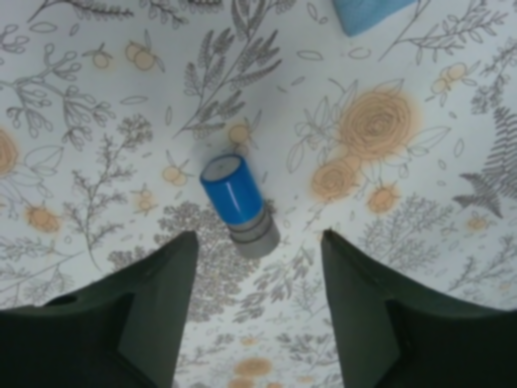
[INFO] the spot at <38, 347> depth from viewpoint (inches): 2.0
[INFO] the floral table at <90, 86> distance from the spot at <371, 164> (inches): 6.4
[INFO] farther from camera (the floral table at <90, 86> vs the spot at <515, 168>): spot at <515, 168>
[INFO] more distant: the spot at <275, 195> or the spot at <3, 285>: spot at <3, 285>
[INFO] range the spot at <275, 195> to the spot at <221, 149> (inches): 1.9
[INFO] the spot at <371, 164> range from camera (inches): 8.1
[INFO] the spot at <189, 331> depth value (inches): 12.0
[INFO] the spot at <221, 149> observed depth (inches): 7.7
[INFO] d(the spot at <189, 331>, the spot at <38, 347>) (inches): 10.8
